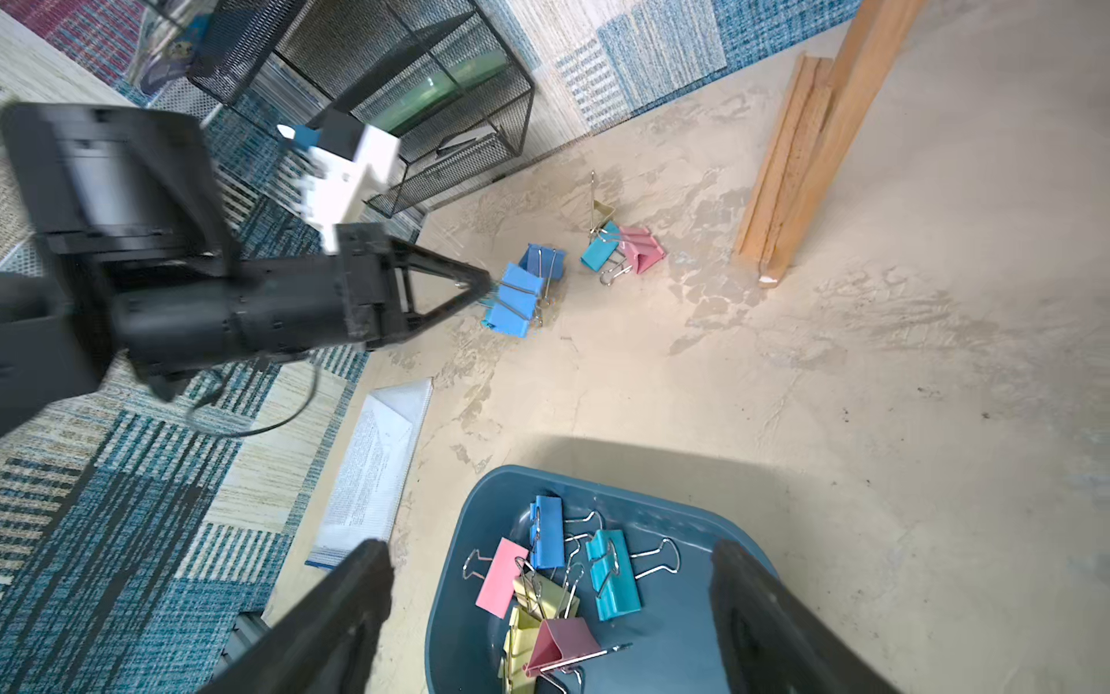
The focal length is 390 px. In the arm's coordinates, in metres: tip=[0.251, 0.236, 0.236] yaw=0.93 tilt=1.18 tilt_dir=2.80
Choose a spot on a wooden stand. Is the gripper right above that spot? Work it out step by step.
Wooden stand: at (788, 169)
Where the gripper would land: (755, 617)
Gap right in the image ≈ 0.112 m
Gap up in the image ≈ 0.269 m
Image right, in the arm's axes = (cos(yaw), sin(yaw)) = (cos(0.93), sin(0.93)) = (0.598, 0.802)
Image up, in the arm's axes = (-sin(yaw), cos(yaw)) = (-0.802, 0.598)
Move = gap right × image right + gap up × image up = 0.112 × (0.598, 0.802) + 0.269 × (-0.802, 0.598) = (-0.149, 0.251) m
New position = tip + move = (0.251, 0.236) + (-0.149, 0.251) = (0.102, 0.487) m
Length of the move = √((-0.149)² + 0.251²) = 0.292 m
Lined up (within 0.02 m)? 0.292 ≥ 0.02, so no
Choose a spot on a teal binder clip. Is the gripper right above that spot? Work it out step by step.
Teal binder clip: at (614, 579)
Where the gripper would land: (755, 617)
Gap right in the image ≈ -0.086 m
Gap up in the image ≈ 0.022 m
Image right, in the arm's axes = (cos(yaw), sin(yaw)) = (cos(0.93), sin(0.93)) = (0.598, 0.802)
Image up, in the arm's axes = (-sin(yaw), cos(yaw)) = (-0.802, 0.598)
Move = gap right × image right + gap up × image up = -0.086 × (0.598, 0.802) + 0.022 × (-0.802, 0.598) = (-0.069, -0.056) m
New position = tip + move = (0.251, 0.236) + (-0.069, -0.056) = (0.182, 0.180) m
Length of the move = √((-0.069)² + (-0.056)²) = 0.089 m
Lined up (within 0.02 m)? 0.089 ≥ 0.02, so no
